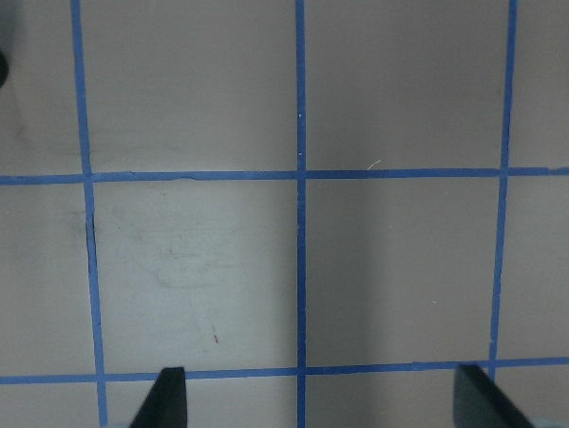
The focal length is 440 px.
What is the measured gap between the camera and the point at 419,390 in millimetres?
550

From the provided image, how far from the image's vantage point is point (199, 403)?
1.755 feet

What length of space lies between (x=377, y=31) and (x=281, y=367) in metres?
0.408

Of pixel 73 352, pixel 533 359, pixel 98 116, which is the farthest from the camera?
pixel 533 359

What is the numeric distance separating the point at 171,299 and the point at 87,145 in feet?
0.648

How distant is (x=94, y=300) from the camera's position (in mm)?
511

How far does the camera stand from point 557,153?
1.712ft

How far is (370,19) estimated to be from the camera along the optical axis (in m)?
0.490

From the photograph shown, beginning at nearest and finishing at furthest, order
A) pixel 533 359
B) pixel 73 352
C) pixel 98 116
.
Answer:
pixel 98 116, pixel 73 352, pixel 533 359

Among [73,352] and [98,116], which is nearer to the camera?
[98,116]

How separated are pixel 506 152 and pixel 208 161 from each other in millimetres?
349

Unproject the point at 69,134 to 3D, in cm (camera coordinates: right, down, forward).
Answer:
(-23.8, -8.8, 48.7)

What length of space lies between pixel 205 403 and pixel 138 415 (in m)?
0.460

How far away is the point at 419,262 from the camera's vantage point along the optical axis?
529 millimetres

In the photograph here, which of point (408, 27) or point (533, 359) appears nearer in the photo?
point (408, 27)

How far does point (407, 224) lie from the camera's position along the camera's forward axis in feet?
1.713

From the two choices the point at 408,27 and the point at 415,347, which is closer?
the point at 408,27

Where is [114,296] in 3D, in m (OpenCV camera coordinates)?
(-0.198, 0.096, 0.512)

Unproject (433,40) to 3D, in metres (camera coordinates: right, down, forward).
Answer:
(0.169, -0.196, 0.497)

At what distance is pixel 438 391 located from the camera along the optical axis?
1.808 ft

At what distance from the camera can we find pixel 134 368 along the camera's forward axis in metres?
0.524

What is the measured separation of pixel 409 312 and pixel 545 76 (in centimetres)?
31.9

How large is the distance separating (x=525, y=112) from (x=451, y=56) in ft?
0.364
